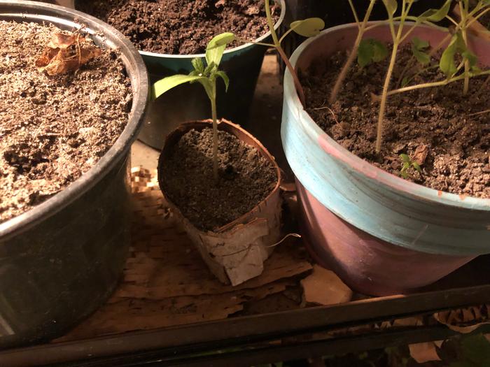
What's the depth of the birch bark pot @ column 243, row 231 in this frame in centimetres? Digits only.
35.7
What's the depth of the small seedling sprout @ column 204, row 80 in this frame in centimetres? Digits only.
33.3
What's the depth of the thin green stalk @ column 214, row 131 in this frame in centimetres? Digits only.
37.2
What's the depth of point column 485, row 203 in this frame in centimetres? Digits only.
29.4
What's the depth of point column 211, row 214 in this frame in centimetres? Digits only.
36.9
What's the depth of point column 129, row 277 in this frame in centimetres? Digits only.
39.3
